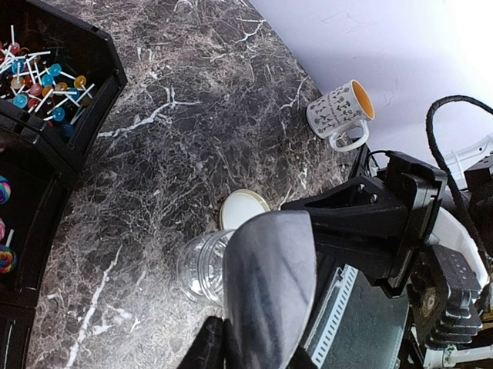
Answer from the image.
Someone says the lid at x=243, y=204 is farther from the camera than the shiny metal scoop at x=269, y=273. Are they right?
yes
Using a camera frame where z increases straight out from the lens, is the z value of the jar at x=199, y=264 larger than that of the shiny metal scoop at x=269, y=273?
yes
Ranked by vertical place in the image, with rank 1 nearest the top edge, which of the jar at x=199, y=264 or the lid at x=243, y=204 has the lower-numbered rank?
the lid
